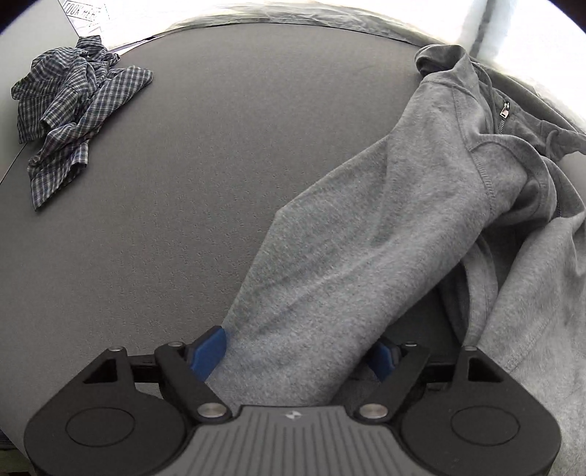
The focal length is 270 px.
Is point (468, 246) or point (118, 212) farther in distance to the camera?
point (118, 212)

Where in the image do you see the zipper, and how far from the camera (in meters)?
(504,114), 0.215 meters

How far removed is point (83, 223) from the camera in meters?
0.20

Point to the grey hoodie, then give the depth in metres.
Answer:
(458, 154), 0.140 metres

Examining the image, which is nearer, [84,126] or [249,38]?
[84,126]

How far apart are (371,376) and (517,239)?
170mm

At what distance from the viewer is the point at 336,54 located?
29.7cm

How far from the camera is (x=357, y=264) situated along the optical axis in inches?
5.63

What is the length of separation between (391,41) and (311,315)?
482mm

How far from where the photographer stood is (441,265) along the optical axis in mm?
126

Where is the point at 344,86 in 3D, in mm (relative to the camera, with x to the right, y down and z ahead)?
(59, -207, 262)

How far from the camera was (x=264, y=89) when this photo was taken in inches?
10.31

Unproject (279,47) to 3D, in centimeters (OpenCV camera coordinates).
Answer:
(-2.0, -32.4, 30.9)

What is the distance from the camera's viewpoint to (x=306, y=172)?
212mm

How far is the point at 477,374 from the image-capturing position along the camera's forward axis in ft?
0.25

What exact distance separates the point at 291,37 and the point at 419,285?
0.43 m

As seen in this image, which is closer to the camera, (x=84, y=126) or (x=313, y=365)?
(x=313, y=365)

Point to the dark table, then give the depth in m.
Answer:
(183,220), 0.199 m

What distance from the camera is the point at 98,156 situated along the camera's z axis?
0.24 metres

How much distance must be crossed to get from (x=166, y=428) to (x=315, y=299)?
101mm

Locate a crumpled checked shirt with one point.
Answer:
(73, 114)
